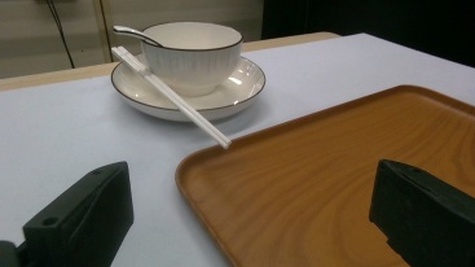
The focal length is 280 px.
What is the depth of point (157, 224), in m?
0.201
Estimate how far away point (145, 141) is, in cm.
27.8
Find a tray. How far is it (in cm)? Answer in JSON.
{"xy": [276, 192], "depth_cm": 22.7}
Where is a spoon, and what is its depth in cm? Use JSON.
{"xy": [122, 30], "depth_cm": 27.5}
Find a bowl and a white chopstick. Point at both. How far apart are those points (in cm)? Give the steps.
Bowl: pixel (194, 61), depth ~ 28.3 cm
White chopstick: pixel (119, 51), depth ~ 36.1 cm
Gap across the image ~ 11.3 cm
Depth gap = 36.1 - 28.3 = 7.8 cm
Total distance = sqrt(gap across the image**2 + depth gap**2) = sqrt(11.3**2 + 7.8**2) = 13.7 cm
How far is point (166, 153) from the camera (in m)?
0.266
